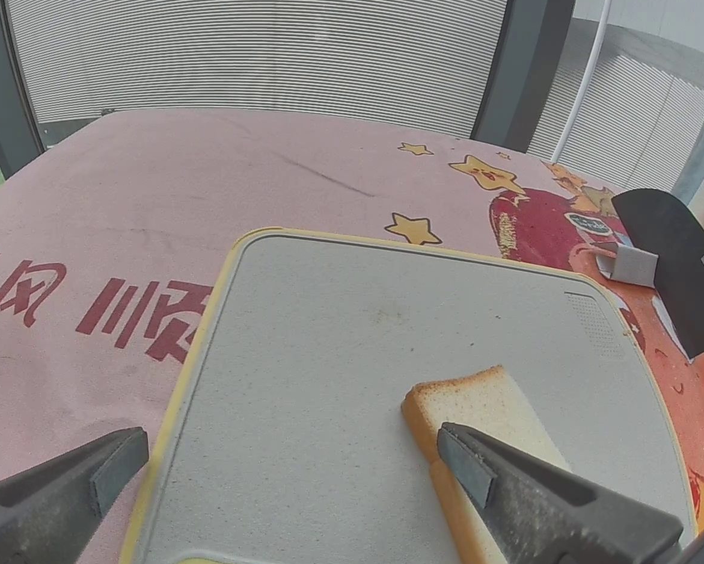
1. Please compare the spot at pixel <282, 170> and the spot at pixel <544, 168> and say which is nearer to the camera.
spot at pixel <282, 170>
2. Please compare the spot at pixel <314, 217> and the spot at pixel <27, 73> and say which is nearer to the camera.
spot at pixel <314, 217>
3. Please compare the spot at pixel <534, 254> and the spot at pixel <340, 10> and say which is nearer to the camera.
spot at pixel <534, 254>
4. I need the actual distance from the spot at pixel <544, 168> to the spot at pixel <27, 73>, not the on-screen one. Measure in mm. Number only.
1271
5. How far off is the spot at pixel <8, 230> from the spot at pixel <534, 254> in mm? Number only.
405
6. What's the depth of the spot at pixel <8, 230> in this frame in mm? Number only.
150
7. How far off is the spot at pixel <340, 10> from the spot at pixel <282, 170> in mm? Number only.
536
